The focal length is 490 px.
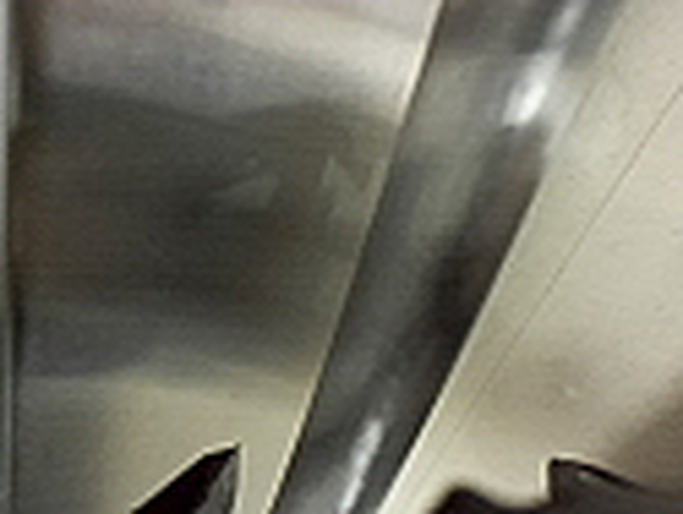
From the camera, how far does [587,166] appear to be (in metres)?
0.758

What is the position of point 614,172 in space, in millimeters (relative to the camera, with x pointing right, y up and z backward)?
(399, 125, -742)

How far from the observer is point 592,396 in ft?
2.731

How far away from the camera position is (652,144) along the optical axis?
71.1 cm

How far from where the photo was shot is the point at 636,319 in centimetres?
77.3

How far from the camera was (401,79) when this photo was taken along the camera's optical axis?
0.551ft

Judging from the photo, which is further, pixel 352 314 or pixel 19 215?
pixel 352 314

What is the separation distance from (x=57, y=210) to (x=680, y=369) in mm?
863

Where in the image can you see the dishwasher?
[166, 232]

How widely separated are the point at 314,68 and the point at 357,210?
58mm

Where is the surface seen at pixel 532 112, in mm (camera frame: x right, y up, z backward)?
(79, 60, -209)

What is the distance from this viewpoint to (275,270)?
19.7 cm

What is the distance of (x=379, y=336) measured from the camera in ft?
0.737

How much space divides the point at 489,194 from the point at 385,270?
0.058 metres

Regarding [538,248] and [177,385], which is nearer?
[177,385]

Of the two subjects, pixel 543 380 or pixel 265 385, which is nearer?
pixel 265 385

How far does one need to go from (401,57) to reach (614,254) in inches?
28.16

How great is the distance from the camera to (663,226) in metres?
0.728
